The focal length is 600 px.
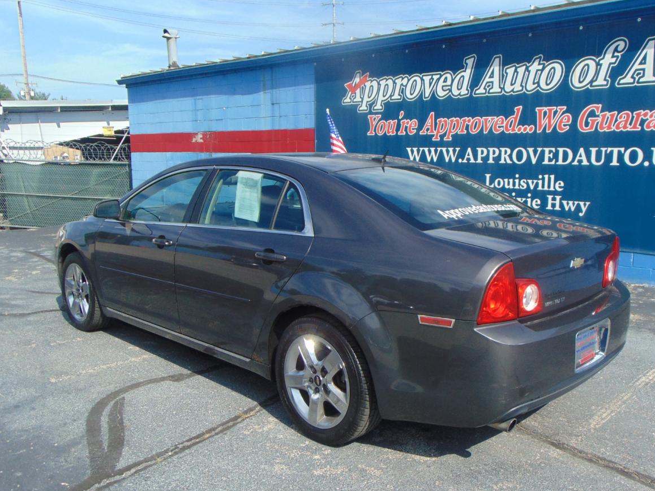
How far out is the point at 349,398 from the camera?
10.3 feet

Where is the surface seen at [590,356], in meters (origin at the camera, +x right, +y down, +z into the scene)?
(1.41, 0.59, 3.13)

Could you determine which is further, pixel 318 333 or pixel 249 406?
pixel 249 406

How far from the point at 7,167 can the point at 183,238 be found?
12220mm

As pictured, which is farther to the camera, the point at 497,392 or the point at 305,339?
the point at 305,339

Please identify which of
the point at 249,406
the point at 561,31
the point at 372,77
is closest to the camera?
the point at 249,406

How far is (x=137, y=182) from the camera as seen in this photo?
1377 cm

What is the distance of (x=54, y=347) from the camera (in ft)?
16.7

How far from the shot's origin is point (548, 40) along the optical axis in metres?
7.29

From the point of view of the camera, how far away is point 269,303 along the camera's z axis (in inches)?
138

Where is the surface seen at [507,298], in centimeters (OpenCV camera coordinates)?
(84, 25, 274)

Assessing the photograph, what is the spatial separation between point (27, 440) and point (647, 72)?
6868mm

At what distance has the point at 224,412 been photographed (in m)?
3.78

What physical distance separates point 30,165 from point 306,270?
12776 millimetres

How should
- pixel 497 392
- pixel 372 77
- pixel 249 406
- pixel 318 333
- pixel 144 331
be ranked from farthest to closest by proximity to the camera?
1. pixel 372 77
2. pixel 144 331
3. pixel 249 406
4. pixel 318 333
5. pixel 497 392

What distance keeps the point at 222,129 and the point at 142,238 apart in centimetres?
770

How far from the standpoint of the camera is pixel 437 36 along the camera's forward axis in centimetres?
818

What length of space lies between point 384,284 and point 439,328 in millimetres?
366

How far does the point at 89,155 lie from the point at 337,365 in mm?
17135

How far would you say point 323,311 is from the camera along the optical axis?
3.26m

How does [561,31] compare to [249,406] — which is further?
[561,31]

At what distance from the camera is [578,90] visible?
7119 millimetres

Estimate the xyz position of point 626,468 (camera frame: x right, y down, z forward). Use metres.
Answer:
(1.55, 1.15, 3.00)
